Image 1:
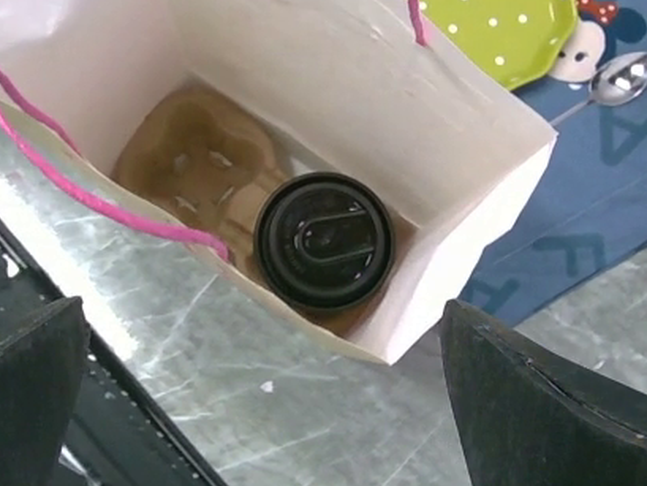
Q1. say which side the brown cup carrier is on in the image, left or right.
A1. Left.

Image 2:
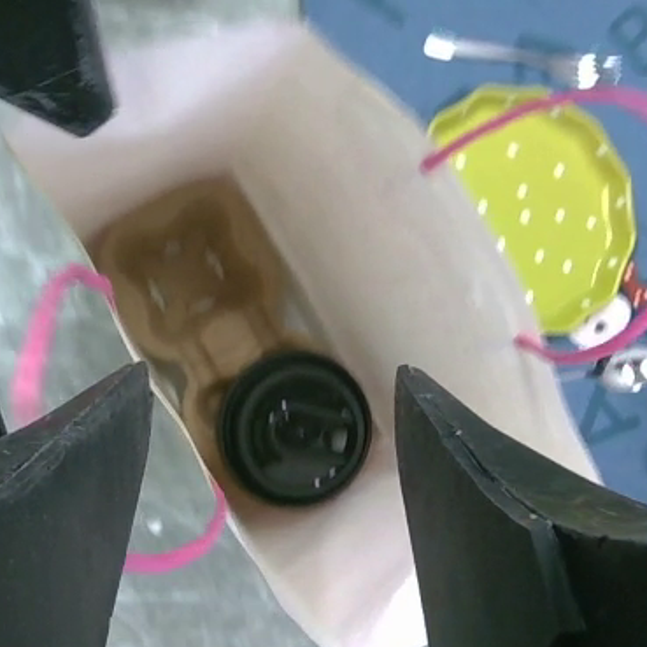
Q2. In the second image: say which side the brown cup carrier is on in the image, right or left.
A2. Left.

